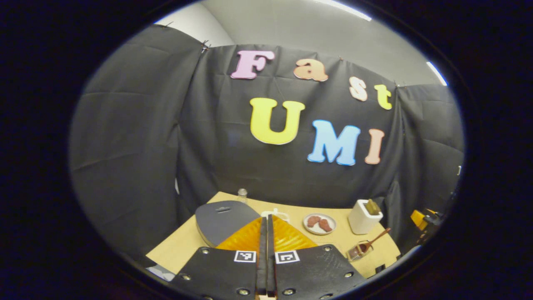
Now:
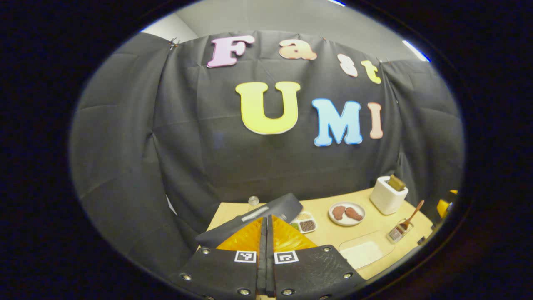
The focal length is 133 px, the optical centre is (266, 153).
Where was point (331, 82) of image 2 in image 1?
[336, 104]
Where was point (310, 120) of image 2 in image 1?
[309, 137]
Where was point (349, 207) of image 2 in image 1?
[324, 219]
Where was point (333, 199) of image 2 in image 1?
[312, 210]
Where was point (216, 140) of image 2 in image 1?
[228, 140]
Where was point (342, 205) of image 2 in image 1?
[319, 216]
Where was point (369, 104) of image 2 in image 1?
[371, 130]
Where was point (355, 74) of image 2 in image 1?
[364, 98]
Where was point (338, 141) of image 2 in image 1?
[330, 160]
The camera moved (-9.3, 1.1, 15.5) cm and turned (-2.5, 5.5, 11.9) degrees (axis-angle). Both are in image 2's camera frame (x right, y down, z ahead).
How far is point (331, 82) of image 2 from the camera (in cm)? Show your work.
Match in image 1: (336, 104)
Lens distortion: too large to triangulate
Estimated depth ≈ 67.3 cm
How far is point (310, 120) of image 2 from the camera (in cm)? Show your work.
Match in image 1: (309, 137)
Lens distortion: too large to triangulate
Estimated depth ≈ 72.3 cm
